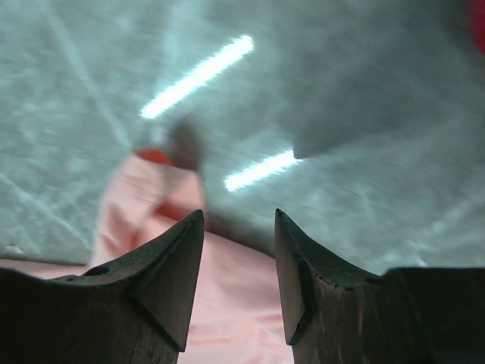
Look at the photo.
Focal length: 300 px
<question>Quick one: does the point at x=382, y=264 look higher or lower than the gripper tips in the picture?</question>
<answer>lower</answer>
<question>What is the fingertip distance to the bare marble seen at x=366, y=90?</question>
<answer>0.089 metres</answer>
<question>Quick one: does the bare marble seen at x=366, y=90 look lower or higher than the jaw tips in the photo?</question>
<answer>higher</answer>
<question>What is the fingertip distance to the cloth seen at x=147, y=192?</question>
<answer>0.080 metres</answer>
